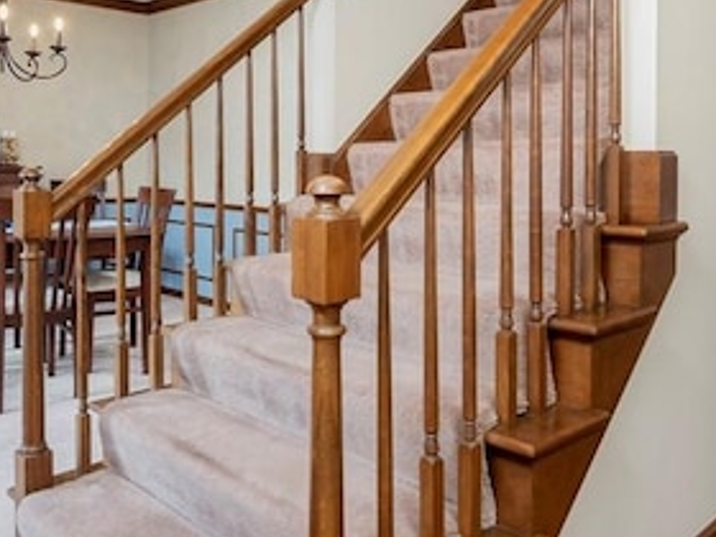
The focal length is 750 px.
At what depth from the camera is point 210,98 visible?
6015mm

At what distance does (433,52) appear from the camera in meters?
2.87

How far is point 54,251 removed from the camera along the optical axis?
361 centimetres

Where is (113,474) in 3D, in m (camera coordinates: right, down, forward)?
(-0.68, 0.56, 2.18)

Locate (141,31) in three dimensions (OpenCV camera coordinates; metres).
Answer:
(-1.91, -2.10, 6.35)

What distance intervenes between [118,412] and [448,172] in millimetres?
1234

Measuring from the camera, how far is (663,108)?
1.78 m

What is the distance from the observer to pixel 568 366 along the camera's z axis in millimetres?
1643

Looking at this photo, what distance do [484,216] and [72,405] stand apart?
7.06 feet

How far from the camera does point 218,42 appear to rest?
5.73m

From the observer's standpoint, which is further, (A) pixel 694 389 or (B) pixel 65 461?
(B) pixel 65 461

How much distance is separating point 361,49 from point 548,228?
44.2 inches

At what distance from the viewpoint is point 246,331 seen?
2.23 meters

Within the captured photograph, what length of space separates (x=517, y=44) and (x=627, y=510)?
113 cm

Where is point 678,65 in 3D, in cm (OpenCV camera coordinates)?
(81, -52, 183)

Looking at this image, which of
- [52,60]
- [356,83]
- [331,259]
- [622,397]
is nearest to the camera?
[331,259]

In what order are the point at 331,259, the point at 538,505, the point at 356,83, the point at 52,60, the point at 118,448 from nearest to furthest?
the point at 331,259, the point at 538,505, the point at 118,448, the point at 356,83, the point at 52,60

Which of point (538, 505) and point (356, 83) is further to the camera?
point (356, 83)

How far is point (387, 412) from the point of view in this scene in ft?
4.20

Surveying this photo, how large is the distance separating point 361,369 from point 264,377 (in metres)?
0.28

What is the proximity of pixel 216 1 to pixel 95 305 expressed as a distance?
2.81 m

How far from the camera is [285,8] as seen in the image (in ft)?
7.93

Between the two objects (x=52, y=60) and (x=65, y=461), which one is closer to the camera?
(x=65, y=461)
